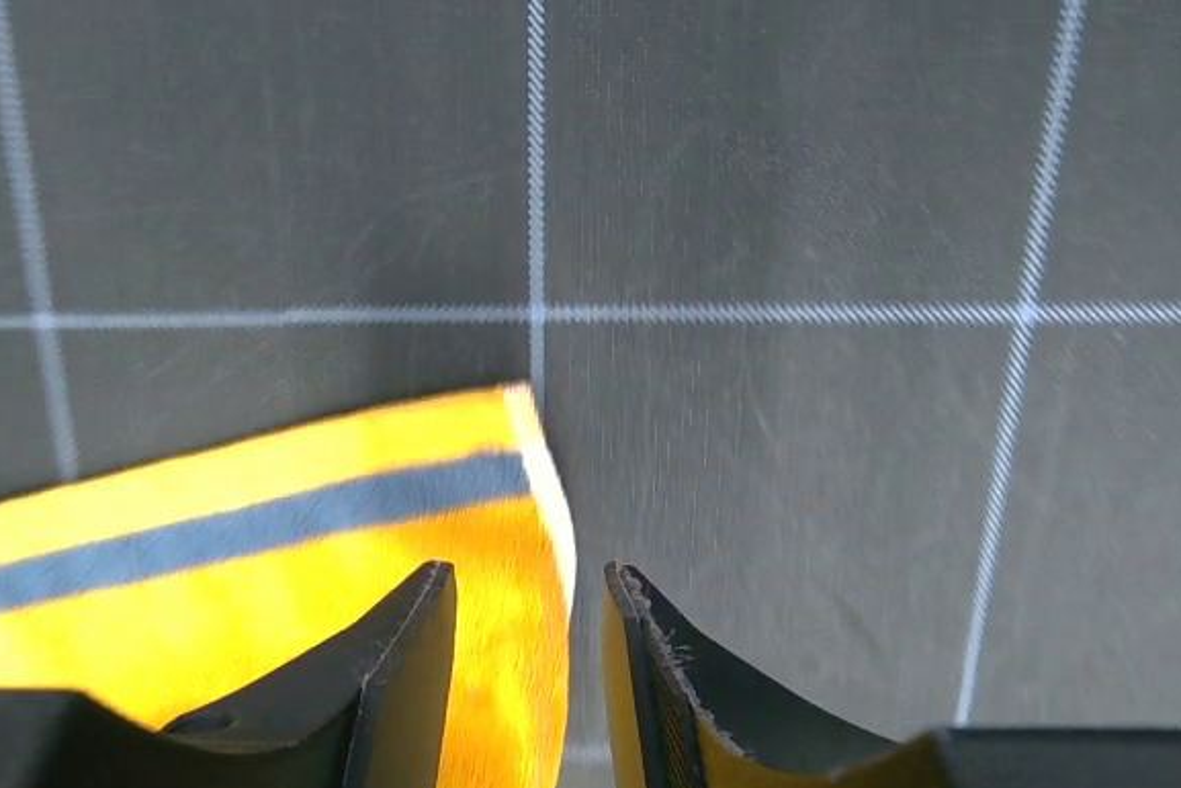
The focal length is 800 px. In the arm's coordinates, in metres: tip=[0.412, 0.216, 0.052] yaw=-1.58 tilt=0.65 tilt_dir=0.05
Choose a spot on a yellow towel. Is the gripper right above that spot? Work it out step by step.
Yellow towel: at (148, 588)
Spot straight below the gripper: (534, 535)
Error right in the picture ≈ -0.092 m
Error up in the picture ≈ -0.014 m
Picture right, in the arm's axes = (cos(yaw), sin(yaw)) = (cos(-1.58), sin(-1.58)) = (-0.009, -1.000)
Picture up, in the arm's axes = (-sin(yaw), cos(yaw)) = (1.000, -0.009)
Move = error right × picture right + error up × picture up = -0.092 × (-0.009, -1.000) + (-0.014) × (1.000, -0.009) = (-0.013, 0.092) m
New position = tip + move = (0.412, 0.216) + (-0.013, 0.092) = (0.399, 0.308) m
Length of the move = √((-0.013)² + 0.092²) = 0.093 m
Lined up (within 0.02 m)? 0.093 ≥ 0.02, so no
